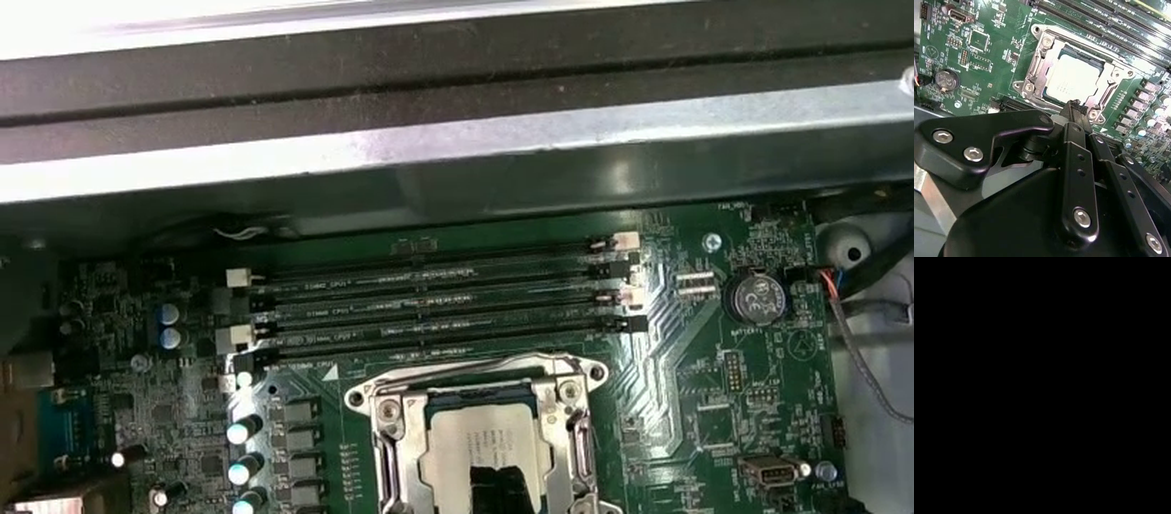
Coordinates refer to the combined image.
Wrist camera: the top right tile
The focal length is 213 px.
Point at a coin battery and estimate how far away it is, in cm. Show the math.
Pixel: (946, 80)
Endpoints: (941, 69), (952, 90)
Span in the image = √((952 - 941)² + (90 - 69)²) = 24 px
True span ≈ 2.2 cm
Depth = focal length × true span / span in the image = 213 × 2.2 / 24 = 19.5 cm
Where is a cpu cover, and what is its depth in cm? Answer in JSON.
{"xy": [1033, 72], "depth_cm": 19.6}
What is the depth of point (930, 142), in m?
0.068
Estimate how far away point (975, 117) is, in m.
0.089
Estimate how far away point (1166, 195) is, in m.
0.100
